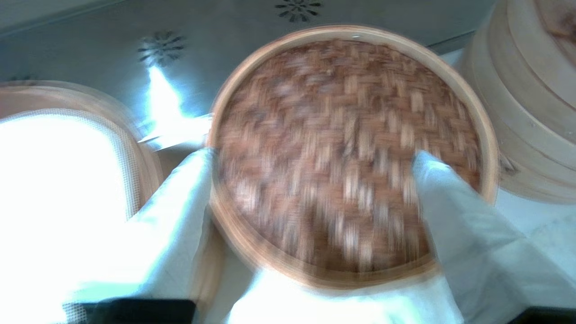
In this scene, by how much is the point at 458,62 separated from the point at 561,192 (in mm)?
206

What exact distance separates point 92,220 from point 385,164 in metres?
0.255

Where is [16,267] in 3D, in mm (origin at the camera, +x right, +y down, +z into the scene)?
(-222, 85, 234)

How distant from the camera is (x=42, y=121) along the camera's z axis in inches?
10.54

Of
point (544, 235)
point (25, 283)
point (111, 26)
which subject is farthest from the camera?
point (111, 26)

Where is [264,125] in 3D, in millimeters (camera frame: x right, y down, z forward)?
(-23, -36, 279)

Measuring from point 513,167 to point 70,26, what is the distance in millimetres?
721

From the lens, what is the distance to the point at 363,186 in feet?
0.823

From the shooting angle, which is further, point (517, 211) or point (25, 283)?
point (517, 211)

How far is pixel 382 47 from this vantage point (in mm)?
313

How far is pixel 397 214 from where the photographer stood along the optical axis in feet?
0.802

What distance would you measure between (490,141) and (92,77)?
57.7cm

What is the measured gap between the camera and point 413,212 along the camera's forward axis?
24.5 centimetres

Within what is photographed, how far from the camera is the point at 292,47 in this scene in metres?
0.317

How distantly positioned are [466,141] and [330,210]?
14.2 centimetres

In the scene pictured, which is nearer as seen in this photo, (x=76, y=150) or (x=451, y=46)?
(x=76, y=150)

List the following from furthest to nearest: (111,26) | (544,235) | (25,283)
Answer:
(111,26) → (544,235) → (25,283)

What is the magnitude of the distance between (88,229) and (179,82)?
31.1 cm

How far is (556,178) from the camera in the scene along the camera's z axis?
31.8 centimetres

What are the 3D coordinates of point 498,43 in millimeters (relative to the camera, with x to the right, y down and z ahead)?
(222, -126, 304)

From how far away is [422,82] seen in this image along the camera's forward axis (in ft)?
0.948

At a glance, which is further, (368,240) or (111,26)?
(111,26)

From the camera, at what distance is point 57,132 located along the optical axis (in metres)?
0.265
